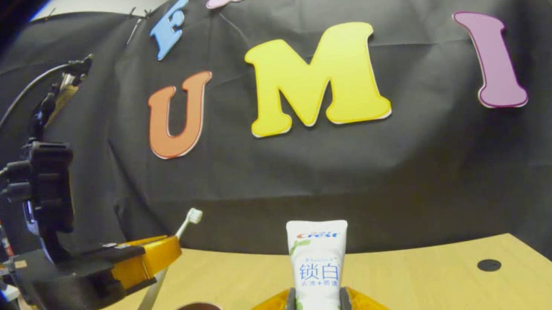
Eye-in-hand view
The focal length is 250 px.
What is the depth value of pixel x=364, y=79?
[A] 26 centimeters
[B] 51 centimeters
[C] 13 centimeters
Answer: B
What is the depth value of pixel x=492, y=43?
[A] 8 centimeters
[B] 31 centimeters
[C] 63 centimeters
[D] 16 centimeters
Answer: B
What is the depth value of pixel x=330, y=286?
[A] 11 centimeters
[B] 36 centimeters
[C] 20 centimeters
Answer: A
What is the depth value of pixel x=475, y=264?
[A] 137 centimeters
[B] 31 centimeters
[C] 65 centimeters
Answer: B
